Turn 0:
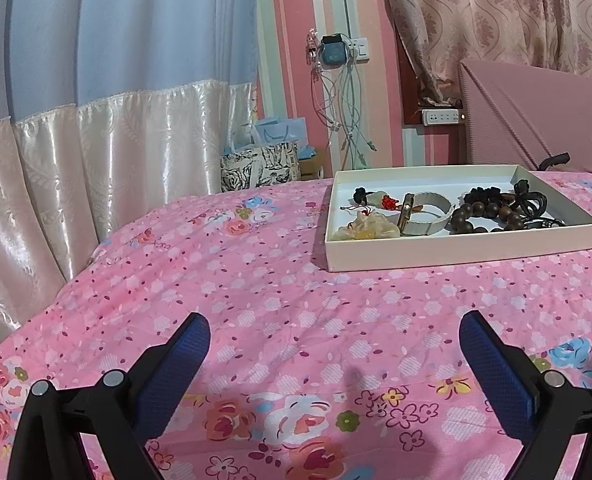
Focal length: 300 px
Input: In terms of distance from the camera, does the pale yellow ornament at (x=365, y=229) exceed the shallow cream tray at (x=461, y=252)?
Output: yep
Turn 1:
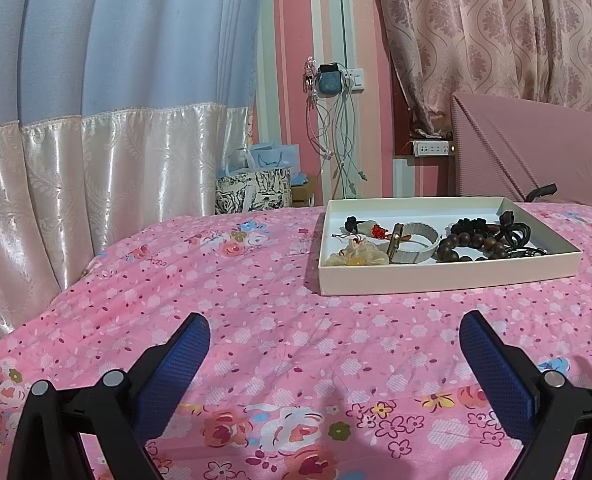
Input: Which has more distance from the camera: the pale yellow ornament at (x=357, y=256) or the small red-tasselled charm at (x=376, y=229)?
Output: small red-tasselled charm
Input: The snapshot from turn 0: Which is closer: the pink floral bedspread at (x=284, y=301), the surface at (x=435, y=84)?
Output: pink floral bedspread at (x=284, y=301)
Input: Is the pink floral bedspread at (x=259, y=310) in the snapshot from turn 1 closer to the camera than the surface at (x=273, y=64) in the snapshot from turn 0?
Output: yep
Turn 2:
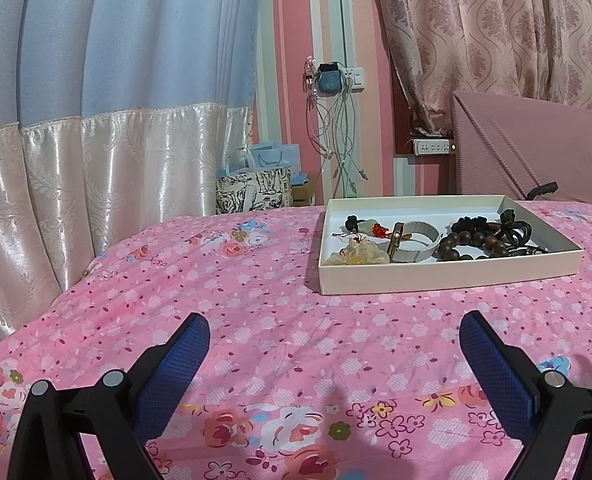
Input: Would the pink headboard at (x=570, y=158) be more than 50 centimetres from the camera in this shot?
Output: yep
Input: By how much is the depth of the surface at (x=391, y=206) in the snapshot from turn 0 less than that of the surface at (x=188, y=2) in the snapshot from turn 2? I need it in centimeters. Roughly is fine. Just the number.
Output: 11
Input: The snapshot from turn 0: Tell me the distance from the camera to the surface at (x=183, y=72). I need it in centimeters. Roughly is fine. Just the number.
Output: 55
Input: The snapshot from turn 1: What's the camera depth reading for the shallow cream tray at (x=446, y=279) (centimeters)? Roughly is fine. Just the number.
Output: 28
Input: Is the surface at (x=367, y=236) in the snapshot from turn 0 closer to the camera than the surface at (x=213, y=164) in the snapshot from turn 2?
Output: yep
